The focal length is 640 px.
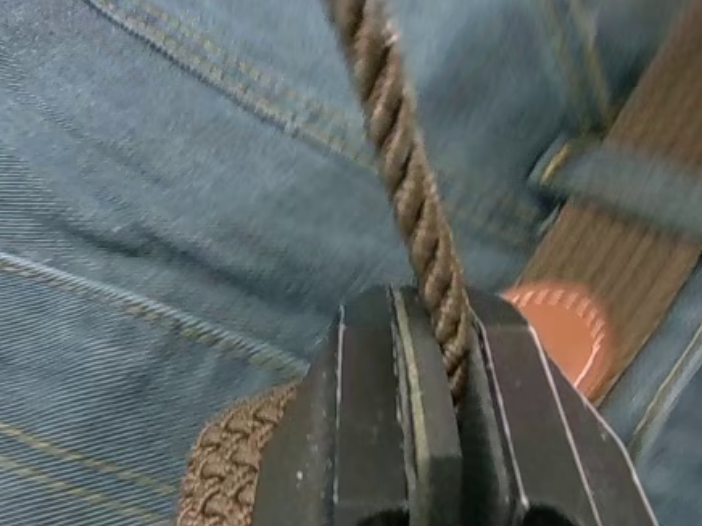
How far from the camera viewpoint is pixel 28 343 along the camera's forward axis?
0.159 m

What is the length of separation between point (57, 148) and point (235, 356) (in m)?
0.082

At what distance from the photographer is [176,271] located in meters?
0.161

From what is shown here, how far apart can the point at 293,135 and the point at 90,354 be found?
77mm

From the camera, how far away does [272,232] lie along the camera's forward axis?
0.163 metres

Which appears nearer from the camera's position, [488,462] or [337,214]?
[488,462]

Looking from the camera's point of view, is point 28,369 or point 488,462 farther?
point 28,369

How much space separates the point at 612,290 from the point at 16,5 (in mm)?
188

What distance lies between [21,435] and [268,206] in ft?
0.260

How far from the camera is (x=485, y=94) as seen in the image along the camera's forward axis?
0.165 metres

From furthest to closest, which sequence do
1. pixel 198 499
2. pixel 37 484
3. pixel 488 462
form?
pixel 37 484 > pixel 198 499 > pixel 488 462

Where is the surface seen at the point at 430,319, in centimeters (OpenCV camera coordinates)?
(0.9, 0.7, 7.4)

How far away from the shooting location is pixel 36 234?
170 millimetres

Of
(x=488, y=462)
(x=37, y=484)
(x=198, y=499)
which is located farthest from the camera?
(x=37, y=484)

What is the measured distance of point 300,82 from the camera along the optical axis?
7.23 inches

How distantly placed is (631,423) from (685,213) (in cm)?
4.5

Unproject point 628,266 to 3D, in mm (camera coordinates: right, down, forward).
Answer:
(57, 1, 126)

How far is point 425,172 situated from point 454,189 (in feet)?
0.293

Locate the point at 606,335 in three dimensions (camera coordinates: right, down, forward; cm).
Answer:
(5.0, 1.4, 12.0)

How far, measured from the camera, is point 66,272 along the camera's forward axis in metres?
0.164

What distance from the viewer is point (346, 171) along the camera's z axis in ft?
0.555

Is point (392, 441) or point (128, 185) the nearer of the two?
point (392, 441)

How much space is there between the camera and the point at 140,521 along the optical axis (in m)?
0.142
